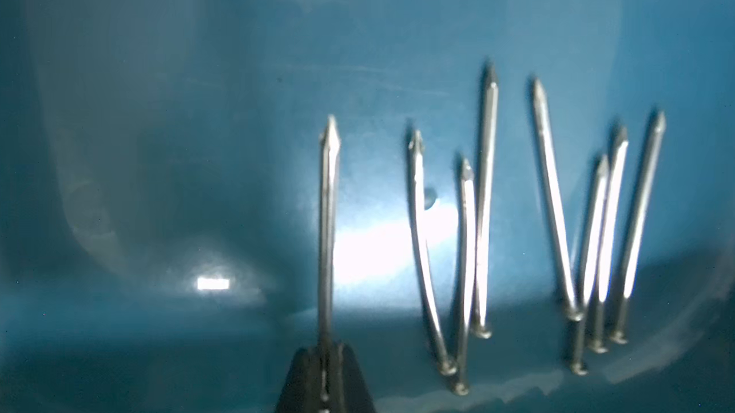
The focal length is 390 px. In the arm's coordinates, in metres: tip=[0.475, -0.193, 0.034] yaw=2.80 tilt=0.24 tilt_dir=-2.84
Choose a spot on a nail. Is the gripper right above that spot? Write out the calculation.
Nail: at (652, 143)
Going straight down, the gripper lands at: (320, 357)
Offset right in the image ≈ 0.093 m
Offset up in the image ≈ 0.047 m
Image right, in the arm's axes = (cos(yaw), sin(yaw)) = (cos(2.80), sin(2.80)) = (-0.942, 0.335)
Image up, in the arm's axes = (-sin(yaw), cos(yaw)) = (-0.335, -0.942)
Move = offset right · image right + offset up · image up = 0.093 · (-0.942, 0.335) + 0.047 · (-0.335, -0.942) = (-0.103, -0.013) m
Target = tip + move = (0.475, -0.193) + (-0.103, -0.013) = (0.372, -0.206) m
Distance to move = √((-0.103)² + (-0.013)²) = 0.104 m
Lined up (within 0.02 m)? 0.104 ≥ 0.02, so no
